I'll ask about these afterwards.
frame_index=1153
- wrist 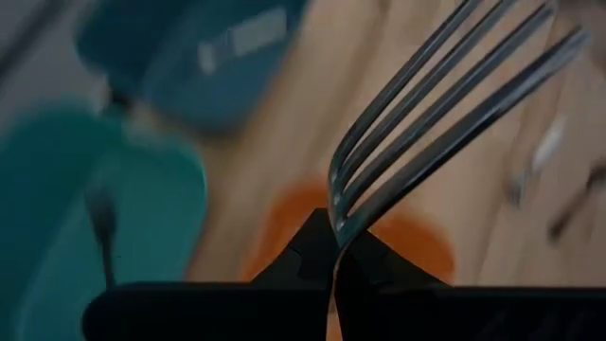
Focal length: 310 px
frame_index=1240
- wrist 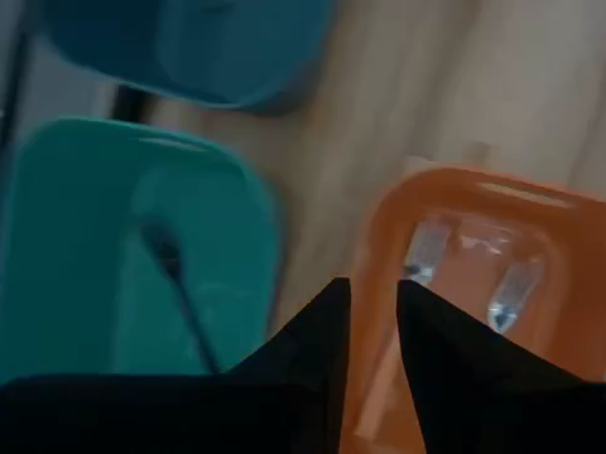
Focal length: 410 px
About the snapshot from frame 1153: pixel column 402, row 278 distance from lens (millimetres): 61
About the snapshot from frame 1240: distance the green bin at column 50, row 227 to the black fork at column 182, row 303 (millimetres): 128
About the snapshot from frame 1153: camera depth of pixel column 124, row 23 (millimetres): 344
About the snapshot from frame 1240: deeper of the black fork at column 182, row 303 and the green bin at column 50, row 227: black fork
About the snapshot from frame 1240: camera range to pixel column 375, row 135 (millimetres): 353
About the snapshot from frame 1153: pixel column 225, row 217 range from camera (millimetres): 387
